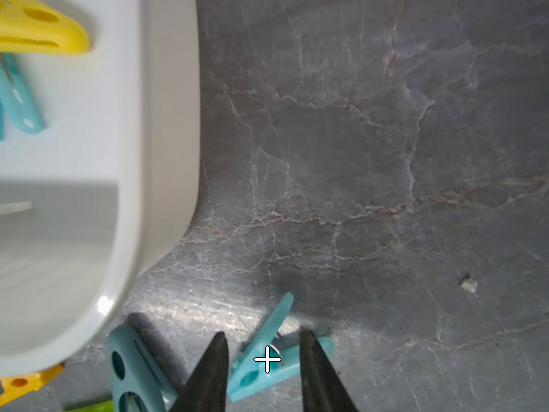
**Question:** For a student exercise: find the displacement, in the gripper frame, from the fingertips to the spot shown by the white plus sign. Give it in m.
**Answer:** Right: 0.004 m, down: 0.024 m, forward: 0.012 m

